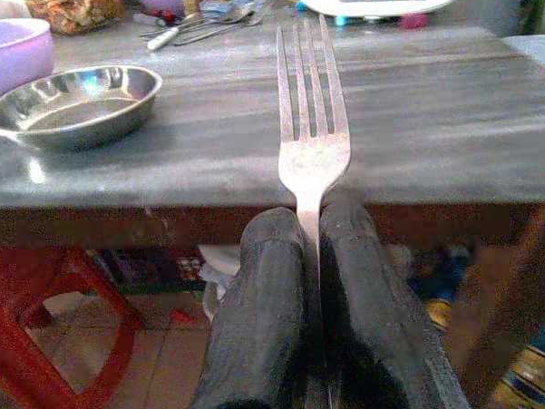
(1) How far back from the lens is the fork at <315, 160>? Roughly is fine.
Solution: 4 inches
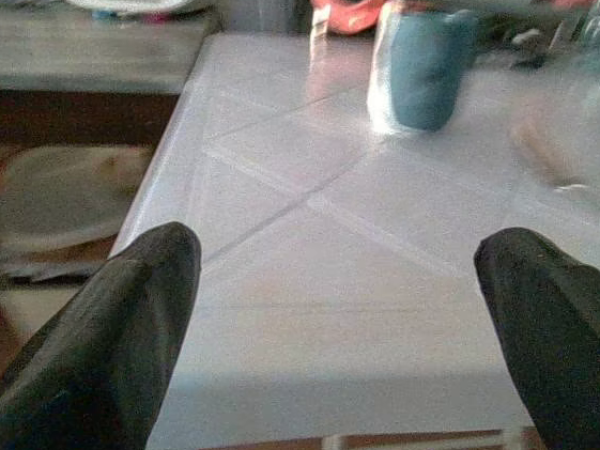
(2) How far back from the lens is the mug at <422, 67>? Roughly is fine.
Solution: 12 inches
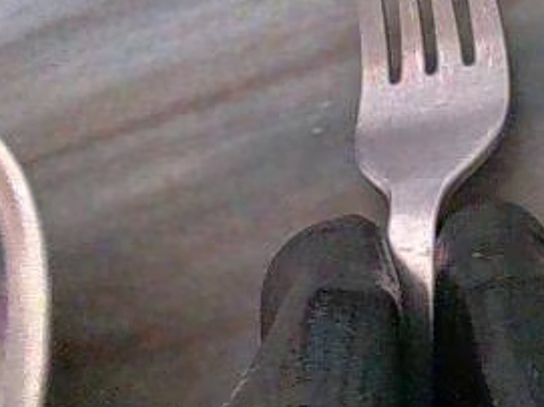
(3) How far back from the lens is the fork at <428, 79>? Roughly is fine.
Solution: 5 inches
